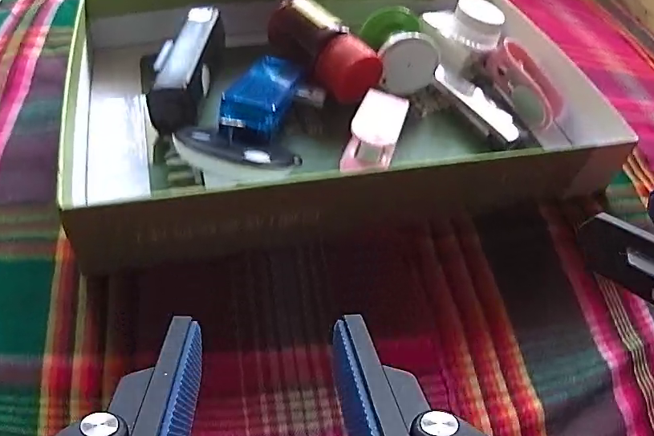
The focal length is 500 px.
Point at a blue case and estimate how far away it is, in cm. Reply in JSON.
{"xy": [258, 95], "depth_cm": 18.9}
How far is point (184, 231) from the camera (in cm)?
15.1
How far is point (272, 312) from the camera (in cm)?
15.9
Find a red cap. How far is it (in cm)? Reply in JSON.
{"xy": [332, 54], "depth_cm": 21.0}
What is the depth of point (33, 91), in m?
0.228
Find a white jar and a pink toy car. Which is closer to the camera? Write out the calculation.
White jar: pixel (477, 23), depth ≈ 22.5 cm
Pink toy car: pixel (375, 129), depth ≈ 17.8 cm
Compare the depths: 17.8 < 22.5
Answer: pink toy car
